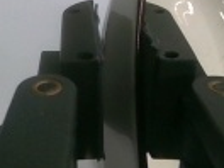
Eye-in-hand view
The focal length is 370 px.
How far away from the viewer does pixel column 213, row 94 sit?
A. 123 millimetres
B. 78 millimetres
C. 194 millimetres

B

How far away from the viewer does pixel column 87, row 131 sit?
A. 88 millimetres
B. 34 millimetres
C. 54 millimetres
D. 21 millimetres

A

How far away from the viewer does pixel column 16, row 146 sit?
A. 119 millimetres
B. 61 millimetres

B

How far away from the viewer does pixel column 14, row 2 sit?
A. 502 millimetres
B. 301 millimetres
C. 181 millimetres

B

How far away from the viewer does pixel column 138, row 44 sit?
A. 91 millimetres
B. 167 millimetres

A

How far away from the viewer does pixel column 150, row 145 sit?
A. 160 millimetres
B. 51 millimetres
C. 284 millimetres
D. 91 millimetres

D

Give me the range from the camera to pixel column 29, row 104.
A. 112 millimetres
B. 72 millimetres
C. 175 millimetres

B

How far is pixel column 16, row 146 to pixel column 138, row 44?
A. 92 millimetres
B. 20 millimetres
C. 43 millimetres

C

